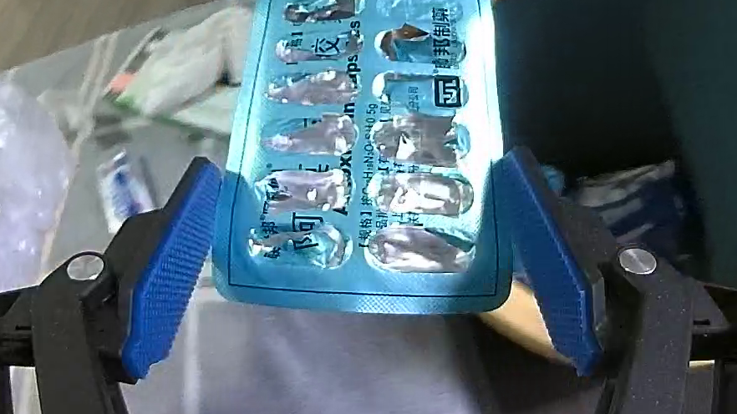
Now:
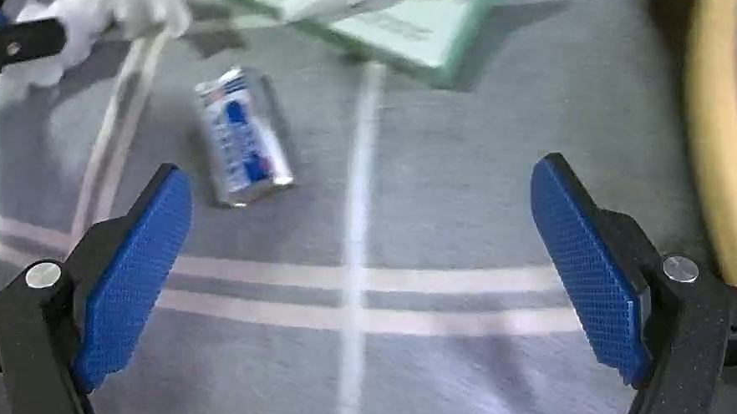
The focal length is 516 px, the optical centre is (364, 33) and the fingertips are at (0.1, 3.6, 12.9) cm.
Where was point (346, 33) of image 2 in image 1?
[183, 121]
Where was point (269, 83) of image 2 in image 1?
[144, 159]
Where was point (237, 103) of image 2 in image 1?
[122, 171]
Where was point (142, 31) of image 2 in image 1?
[67, 135]
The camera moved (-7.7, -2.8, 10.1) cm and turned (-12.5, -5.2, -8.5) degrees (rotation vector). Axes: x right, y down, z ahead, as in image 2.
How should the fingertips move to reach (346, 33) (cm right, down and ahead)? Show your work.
Match in image 1: (183, 121)
Lens distortion: too large to triangulate
Estimated depth: about 20.6 cm
Right of the camera = (x - centre x) * depth / focal length = (346 - 364) * 20.6 / 516 = -0.7 cm
Down from the camera = (y - centre y) * depth / focal length = (33 - 33) * 20.6 / 516 = 0.0 cm
From the fingertips = (right, down, depth) - fingertips = (-0.7, 0.0, 20.6) - (0.1, 3.6, 12.9) = (-0.8, -3.6, 7.7) cm
Is that point where the fingertips would close? no
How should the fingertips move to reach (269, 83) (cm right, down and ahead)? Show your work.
Match in image 1: (144, 159)
Lens distortion: too large to triangulate
Estimated depth: about 22.0 cm
Right of the camera = (x - centre x) * depth / focal length = (269 - 364) * 22.0 / 516 = -4.1 cm
Down from the camera = (y - centre y) * depth / focal length = (83 - 33) * 22.0 / 516 = 2.1 cm
From the fingertips = (right, down, depth) - fingertips = (-4.1, 2.1, 22.0) - (0.1, 3.6, 12.9) = (-4.2, -1.5, 9.1) cm
Is that point where the fingertips would close? no
